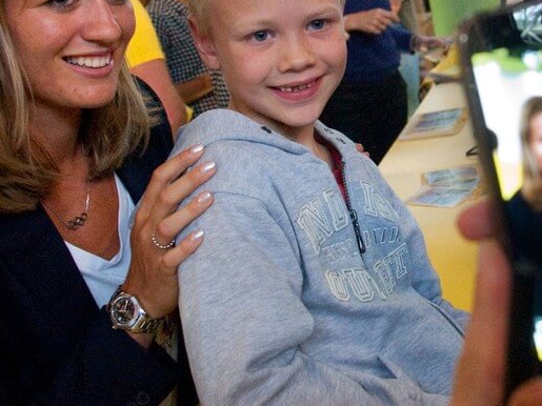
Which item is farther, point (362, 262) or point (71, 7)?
point (71, 7)

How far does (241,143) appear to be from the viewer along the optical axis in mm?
1033

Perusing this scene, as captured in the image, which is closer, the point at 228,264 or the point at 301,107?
the point at 228,264

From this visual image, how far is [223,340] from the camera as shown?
0.84 metres

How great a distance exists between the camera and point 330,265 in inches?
37.6

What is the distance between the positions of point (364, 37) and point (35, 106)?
251 cm

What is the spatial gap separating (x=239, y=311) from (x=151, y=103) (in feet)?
2.90

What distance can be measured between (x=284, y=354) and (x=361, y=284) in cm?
16

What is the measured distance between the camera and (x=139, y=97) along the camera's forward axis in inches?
57.3

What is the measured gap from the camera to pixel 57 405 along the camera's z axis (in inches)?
43.2

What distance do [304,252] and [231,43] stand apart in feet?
1.05

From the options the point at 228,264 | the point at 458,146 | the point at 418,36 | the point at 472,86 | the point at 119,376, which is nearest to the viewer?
the point at 472,86

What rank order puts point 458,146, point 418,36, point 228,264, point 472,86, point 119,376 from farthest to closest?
point 418,36 > point 458,146 > point 119,376 > point 228,264 > point 472,86

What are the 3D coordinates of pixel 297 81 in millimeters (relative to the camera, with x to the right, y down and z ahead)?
(34, -153, 1118)

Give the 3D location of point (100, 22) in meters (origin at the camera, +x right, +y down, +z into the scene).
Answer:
(-0.23, -0.25, 1.27)

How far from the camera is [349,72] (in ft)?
11.9

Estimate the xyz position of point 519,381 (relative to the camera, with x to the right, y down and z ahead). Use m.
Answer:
(0.11, 0.08, 0.40)

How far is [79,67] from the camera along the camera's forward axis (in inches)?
50.9

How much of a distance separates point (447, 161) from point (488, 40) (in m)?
2.18

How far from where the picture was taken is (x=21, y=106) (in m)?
1.26

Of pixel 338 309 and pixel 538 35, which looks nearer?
pixel 538 35

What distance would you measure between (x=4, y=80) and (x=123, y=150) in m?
0.21

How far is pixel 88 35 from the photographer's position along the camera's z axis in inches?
50.0
